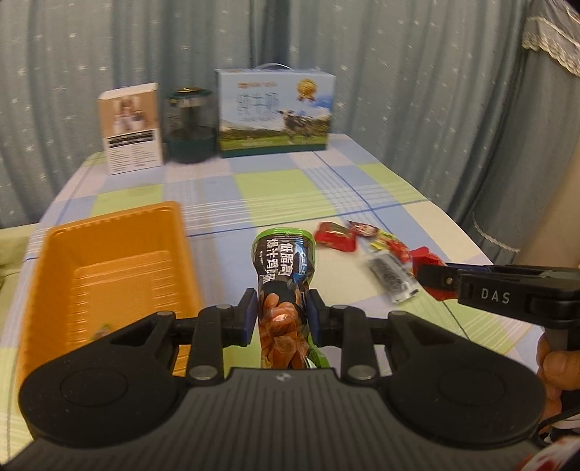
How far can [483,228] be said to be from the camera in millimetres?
1145

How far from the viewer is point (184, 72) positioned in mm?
690

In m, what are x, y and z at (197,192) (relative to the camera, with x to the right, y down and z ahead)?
(-0.163, -0.071, 0.496)

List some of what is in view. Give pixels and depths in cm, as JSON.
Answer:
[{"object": "red packet", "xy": [430, 259], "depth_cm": 20.6}, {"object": "blue milk carton box", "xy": [276, 112], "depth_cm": 59.1}, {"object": "dark jar", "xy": [189, 123], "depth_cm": 53.9}, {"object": "checked tablecloth", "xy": [283, 192], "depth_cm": 51.5}, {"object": "orange tray", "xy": [109, 275], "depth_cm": 32.1}, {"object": "small white box", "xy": [131, 127], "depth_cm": 49.6}]

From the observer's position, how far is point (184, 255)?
0.925 ft

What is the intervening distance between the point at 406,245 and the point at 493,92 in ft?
3.94

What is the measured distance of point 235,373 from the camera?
0.06 meters

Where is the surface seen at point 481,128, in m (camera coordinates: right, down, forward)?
(1.021, -0.522, 1.046)

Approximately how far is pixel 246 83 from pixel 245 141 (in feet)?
0.46

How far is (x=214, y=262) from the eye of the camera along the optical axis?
0.37m

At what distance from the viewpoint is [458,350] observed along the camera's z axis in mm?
60

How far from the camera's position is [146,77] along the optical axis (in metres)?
0.61

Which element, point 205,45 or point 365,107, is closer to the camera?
point 205,45

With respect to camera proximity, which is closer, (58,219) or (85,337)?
(85,337)

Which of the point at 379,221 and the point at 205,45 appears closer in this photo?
the point at 379,221

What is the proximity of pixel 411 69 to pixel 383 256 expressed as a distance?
35.11 inches

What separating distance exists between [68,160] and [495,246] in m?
1.90

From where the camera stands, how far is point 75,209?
0.42 m
